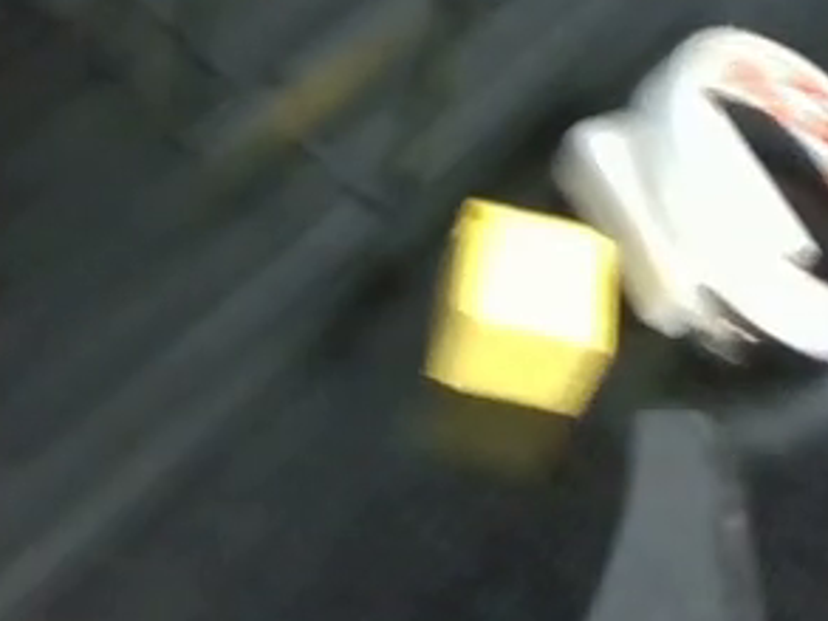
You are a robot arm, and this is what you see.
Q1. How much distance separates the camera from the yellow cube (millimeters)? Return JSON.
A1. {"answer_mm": 464}

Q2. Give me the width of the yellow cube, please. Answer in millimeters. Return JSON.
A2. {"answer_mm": 53}

